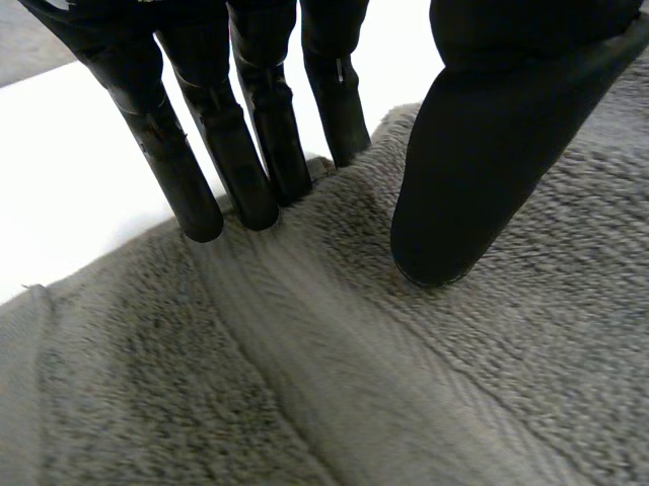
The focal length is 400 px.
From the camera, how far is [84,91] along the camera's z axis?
0.365 m

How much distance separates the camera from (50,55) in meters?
0.438

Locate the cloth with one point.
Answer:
(406, 385)

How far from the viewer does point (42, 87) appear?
1.302 feet

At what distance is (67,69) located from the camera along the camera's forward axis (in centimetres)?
43.2

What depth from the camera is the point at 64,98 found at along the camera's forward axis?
1.180 feet

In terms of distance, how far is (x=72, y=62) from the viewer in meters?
0.449
